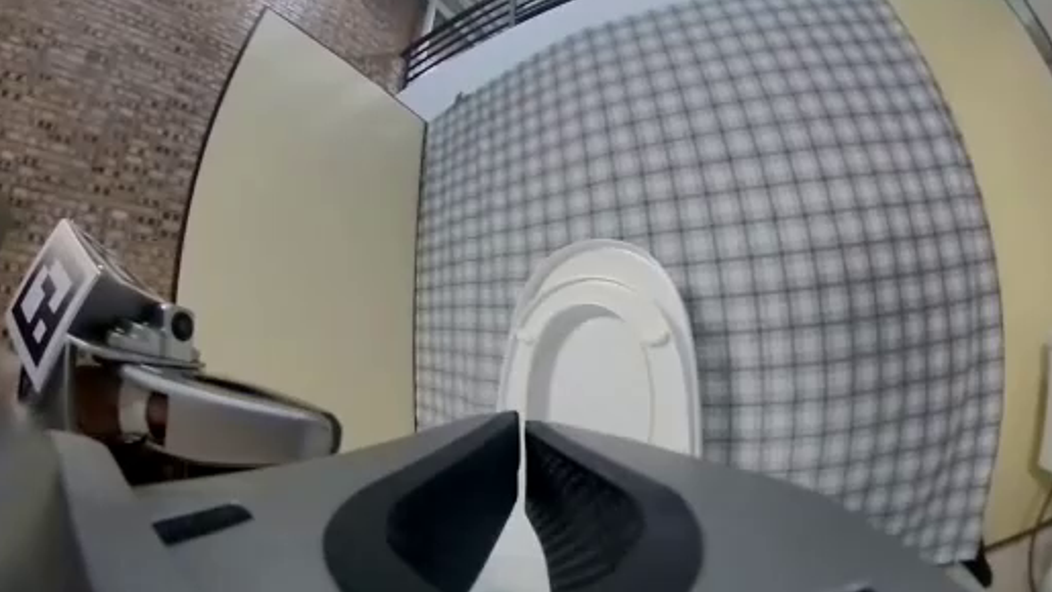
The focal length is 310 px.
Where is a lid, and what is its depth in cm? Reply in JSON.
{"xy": [599, 354], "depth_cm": 56.6}
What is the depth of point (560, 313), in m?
0.582
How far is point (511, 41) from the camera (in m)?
2.105
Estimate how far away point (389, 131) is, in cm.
123.5
